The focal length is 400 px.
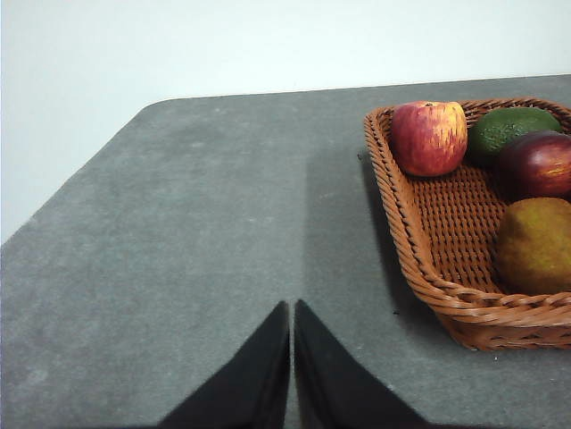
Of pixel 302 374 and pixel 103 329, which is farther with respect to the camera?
pixel 103 329

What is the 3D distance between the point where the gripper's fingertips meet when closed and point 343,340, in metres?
0.14

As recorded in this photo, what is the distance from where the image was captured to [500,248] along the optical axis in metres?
0.27

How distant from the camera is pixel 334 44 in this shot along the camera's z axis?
2.186ft

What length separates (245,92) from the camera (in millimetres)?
710

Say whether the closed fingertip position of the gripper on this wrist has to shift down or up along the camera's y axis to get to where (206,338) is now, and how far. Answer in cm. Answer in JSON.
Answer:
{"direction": "down", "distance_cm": 5.1}

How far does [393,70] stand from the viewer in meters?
0.69

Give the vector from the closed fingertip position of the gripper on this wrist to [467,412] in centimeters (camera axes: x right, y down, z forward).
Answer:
(9.0, 7.3, 8.9)

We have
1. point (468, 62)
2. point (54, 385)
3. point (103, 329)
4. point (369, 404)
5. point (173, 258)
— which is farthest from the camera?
point (468, 62)

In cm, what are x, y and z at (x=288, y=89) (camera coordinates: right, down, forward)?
(-0.6, -21.8, 70.7)

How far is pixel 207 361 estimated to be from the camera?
0.25 meters

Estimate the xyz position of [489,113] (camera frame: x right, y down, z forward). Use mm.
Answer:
(190, -99, 394)

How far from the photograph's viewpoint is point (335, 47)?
66.9cm

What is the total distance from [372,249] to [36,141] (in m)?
0.72

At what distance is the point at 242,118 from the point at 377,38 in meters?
0.26

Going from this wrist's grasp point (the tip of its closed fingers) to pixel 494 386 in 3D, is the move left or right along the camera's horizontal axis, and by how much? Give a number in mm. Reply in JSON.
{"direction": "right", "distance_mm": 110}

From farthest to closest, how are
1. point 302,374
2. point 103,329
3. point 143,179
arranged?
point 143,179
point 103,329
point 302,374

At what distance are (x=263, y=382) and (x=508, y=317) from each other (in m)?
0.16

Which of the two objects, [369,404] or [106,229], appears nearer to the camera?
[369,404]

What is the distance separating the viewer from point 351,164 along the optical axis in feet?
1.51

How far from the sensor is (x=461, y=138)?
36.6cm

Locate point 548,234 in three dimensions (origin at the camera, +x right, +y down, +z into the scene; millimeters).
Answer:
(150, 11, 239)

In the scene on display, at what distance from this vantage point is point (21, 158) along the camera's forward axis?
2.559 ft

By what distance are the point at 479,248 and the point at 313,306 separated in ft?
0.43

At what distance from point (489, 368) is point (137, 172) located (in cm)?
40.8

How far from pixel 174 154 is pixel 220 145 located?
0.198 ft

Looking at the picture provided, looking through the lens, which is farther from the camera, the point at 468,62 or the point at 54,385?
the point at 468,62
